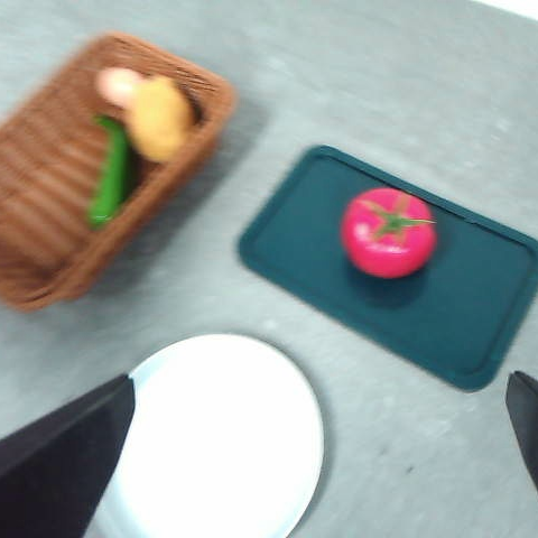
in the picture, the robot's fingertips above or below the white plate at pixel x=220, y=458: Above
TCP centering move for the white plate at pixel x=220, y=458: Left 0.08 m / down 0.22 m
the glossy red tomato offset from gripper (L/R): Right 0.06 m
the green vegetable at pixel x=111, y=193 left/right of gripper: Left
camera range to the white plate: 0.41 m
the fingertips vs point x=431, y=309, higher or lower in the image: Lower
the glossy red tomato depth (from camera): 0.42 m
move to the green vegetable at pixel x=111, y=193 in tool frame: Left 0.20 m / down 0.04 m / forward 0.38 m
